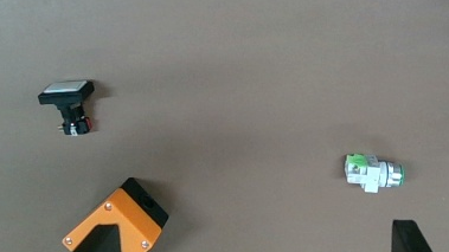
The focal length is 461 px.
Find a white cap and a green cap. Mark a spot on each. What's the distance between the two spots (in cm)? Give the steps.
White cap: at (67, 98), depth ~ 50.6 cm
Green cap: at (373, 174), depth ~ 50.1 cm
Gap in the image plane ~ 34.8 cm
Depth gap = 50.6 - 50.1 = 0.5 cm
Straight-line distance = sqrt(gap in the image plane**2 + depth gap**2) = sqrt(34.8**2 + 0.5**2) = 34.8 cm
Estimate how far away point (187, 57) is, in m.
0.525
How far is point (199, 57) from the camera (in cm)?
52.5
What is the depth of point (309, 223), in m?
0.558
